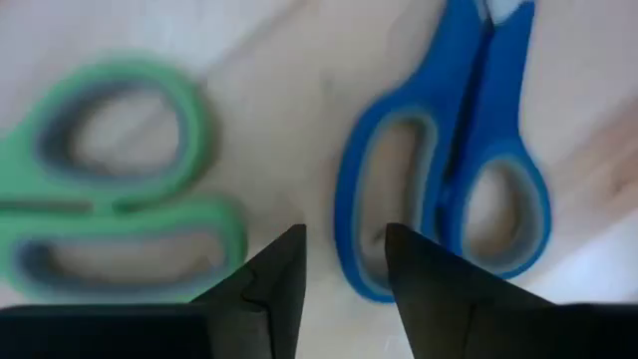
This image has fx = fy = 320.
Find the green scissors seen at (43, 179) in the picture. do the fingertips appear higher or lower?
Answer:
The fingertips are lower in the picture.
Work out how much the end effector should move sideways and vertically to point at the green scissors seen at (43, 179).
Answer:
Shift 88 mm left and 26 mm up.
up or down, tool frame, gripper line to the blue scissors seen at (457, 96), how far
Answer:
46 mm up.
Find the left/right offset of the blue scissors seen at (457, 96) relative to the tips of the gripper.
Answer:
33 mm right.
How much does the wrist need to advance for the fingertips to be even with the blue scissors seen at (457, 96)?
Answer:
8 mm forward.
